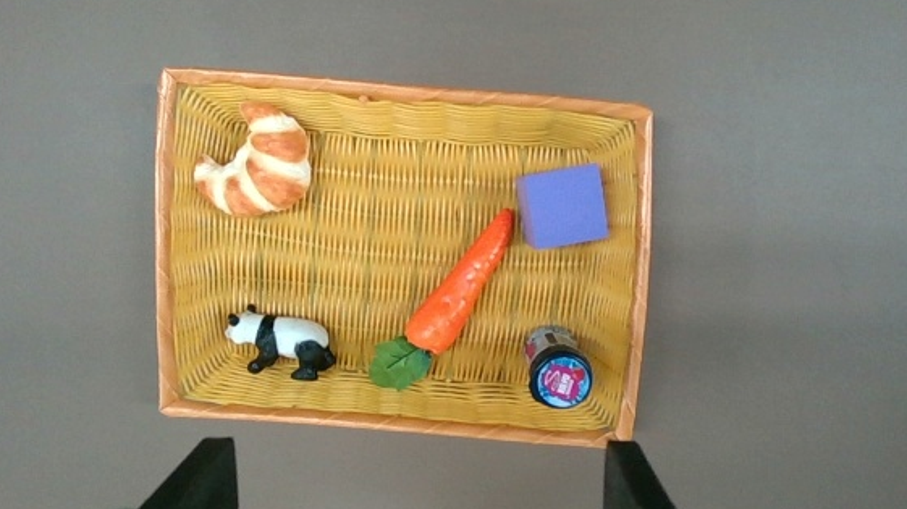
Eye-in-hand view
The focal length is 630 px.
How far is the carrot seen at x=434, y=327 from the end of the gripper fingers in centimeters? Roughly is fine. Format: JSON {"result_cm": 37}
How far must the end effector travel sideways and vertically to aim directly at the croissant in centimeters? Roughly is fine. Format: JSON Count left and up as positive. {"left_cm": 15, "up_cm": 8}
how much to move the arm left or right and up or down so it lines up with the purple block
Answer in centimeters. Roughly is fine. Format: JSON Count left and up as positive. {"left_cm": -9, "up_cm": 6}
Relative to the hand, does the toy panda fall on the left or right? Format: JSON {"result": "left"}
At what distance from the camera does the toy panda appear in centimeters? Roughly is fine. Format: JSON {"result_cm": 54}
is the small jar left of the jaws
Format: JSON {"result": false}
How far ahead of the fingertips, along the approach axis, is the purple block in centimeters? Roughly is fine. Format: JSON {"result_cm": 34}
